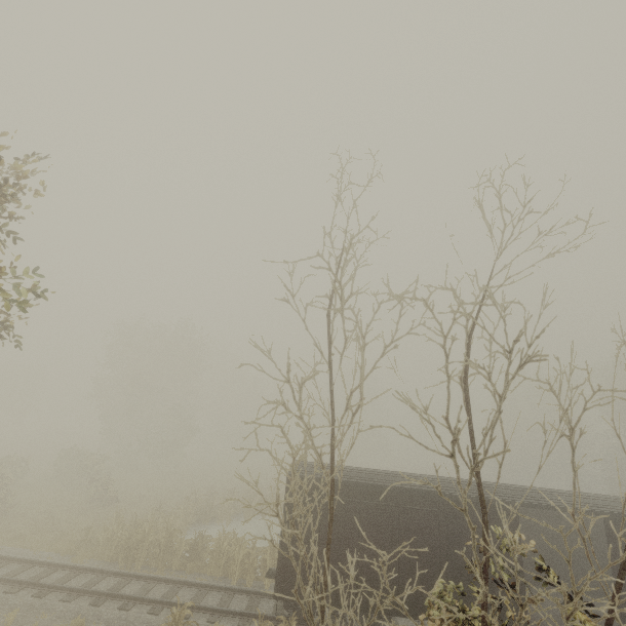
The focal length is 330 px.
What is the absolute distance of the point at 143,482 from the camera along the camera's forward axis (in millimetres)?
30979

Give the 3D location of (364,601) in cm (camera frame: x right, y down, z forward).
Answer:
(165, 922, 1052)

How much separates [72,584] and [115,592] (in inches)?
84.4

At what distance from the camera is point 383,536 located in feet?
36.3

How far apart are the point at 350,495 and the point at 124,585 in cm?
947

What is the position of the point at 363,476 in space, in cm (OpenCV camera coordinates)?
(188, 606, 1216)

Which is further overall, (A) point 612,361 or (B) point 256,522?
(A) point 612,361

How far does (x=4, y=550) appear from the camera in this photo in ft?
48.9

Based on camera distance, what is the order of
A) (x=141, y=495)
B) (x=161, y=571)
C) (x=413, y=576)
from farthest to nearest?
(x=141, y=495), (x=161, y=571), (x=413, y=576)

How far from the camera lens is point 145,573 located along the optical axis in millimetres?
13936

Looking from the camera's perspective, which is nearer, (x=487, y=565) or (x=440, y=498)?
(x=487, y=565)

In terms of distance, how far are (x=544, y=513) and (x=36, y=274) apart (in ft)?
61.9

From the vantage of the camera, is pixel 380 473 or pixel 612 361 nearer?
pixel 380 473

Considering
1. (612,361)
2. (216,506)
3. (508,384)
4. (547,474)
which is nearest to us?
(508,384)
